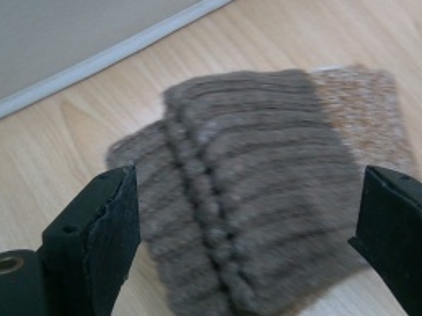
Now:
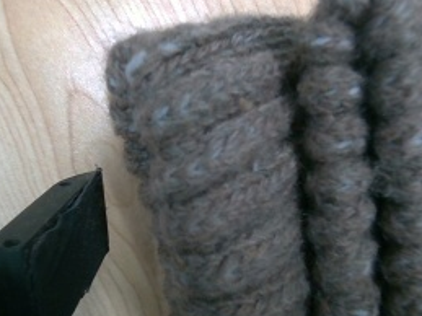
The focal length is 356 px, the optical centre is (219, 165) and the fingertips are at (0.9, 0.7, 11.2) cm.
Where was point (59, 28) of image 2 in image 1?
[103, 139]
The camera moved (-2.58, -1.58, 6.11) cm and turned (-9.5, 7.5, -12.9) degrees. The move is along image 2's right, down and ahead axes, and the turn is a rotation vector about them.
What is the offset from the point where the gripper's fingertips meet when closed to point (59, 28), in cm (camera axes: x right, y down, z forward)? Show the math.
In image 1: (103, 139)
Lens distortion: small, but the point shifts too little to triangulate reliably
Estimated depth ~ 12.6 cm
Right of the camera = (x - centre x) * depth / focal length = (59 - 219) * 12.6 / 356 = -5.7 cm
Down from the camera = (y - centre y) * depth / focal length = (28 - 165) * 12.6 / 356 = -4.8 cm
Offset = (right, down, depth) - fingertips = (-5.7, -4.8, 12.6) - (0.9, 0.7, 11.2) = (-6.6, -5.5, 1.4) cm
Would closing now pinch that exact spot? no
